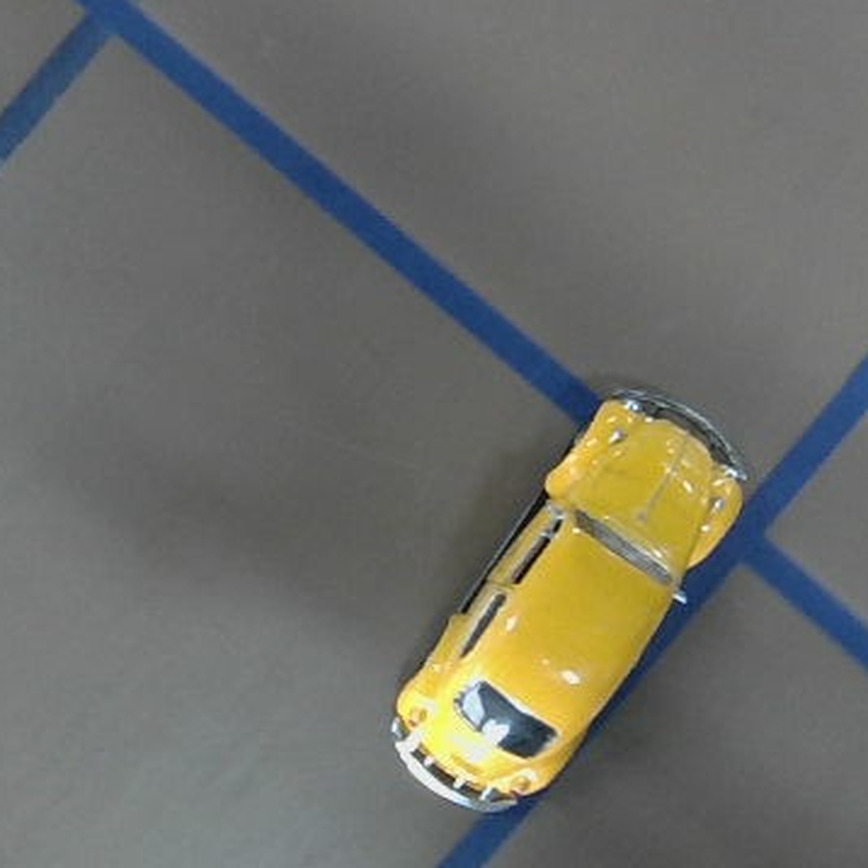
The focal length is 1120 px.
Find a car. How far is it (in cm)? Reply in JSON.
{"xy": [561, 617], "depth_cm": 28.7}
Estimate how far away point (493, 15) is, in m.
0.33
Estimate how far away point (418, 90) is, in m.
0.33
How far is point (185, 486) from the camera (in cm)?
32.8
